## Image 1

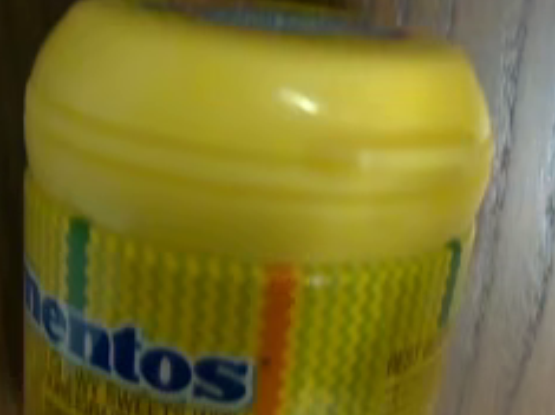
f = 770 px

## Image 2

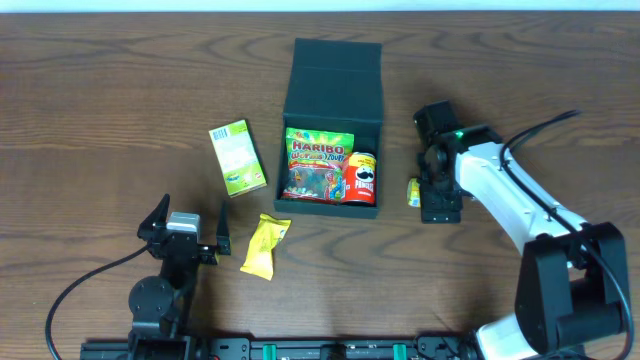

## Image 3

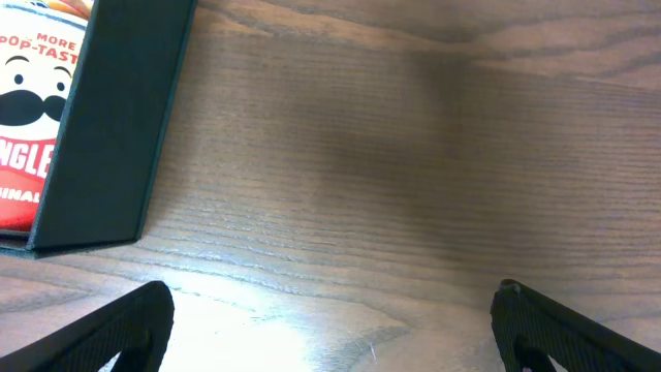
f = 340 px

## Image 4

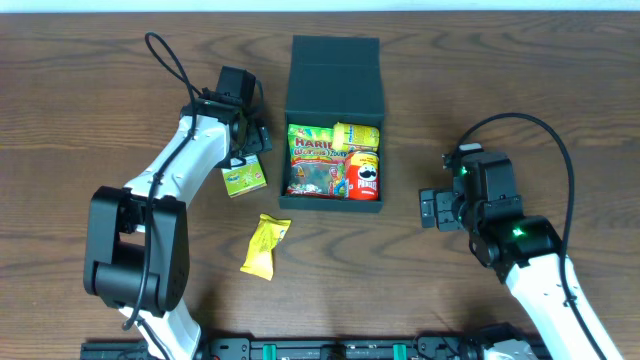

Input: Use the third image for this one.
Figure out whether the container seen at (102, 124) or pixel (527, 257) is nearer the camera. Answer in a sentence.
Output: The nearer one is the container seen at (102, 124).
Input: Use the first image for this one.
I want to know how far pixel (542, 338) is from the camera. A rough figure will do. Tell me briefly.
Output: Approximately 139 mm.
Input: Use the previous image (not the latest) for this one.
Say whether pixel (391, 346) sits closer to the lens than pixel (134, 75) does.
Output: No
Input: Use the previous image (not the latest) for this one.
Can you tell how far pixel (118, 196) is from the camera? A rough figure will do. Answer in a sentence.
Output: I'd say 183 mm.
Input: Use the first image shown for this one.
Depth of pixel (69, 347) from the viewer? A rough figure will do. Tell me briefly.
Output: Roughly 86 mm.
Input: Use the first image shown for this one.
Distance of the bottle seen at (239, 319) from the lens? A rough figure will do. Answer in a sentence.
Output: It's 78 mm away.
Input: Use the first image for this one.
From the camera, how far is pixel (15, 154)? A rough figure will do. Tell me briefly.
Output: 133 mm or so.
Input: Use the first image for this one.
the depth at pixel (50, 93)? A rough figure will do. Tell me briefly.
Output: 84 mm from the camera.
